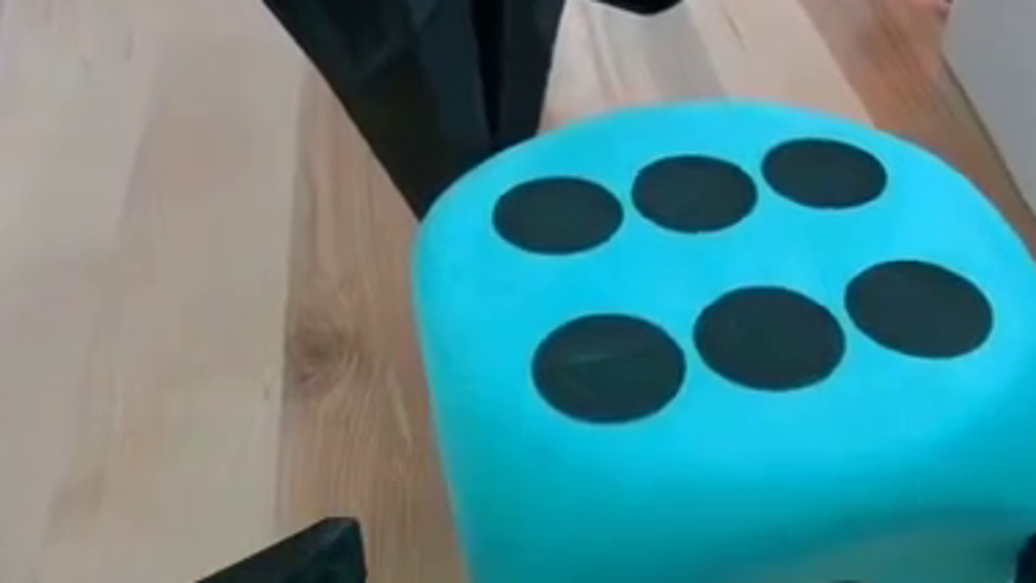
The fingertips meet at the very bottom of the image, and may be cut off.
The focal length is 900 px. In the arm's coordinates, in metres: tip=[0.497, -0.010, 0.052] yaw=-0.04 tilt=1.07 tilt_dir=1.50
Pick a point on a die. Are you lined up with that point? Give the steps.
Die: pixel (748, 433)
Spot straight below the gripper: (698, 559)
Error right in the picture ≈ 0.002 m
Error up in the picture ≈ 0.001 m
Picture right, in the arm's axes = (cos(yaw), sin(yaw)) = (cos(-0.04), sin(-0.04)) = (0.999, -0.040)
Picture up, in the arm's axes = (-sin(yaw), cos(yaw)) = (0.040, 0.999)
Move = error right · picture right + error up · picture up = 0.002 · (0.999, -0.040) + 0.001 · (0.040, 0.999) = (0.002, 0.001) m
Goal = tip + move = (0.497, -0.010) + (0.002, 0.001) = (0.499, -0.009) m
Length of the move = √(0.002² + 0.001²) = 0.002 m
Lined up (within 0.02 m)? 0.002 < 0.02, so yes
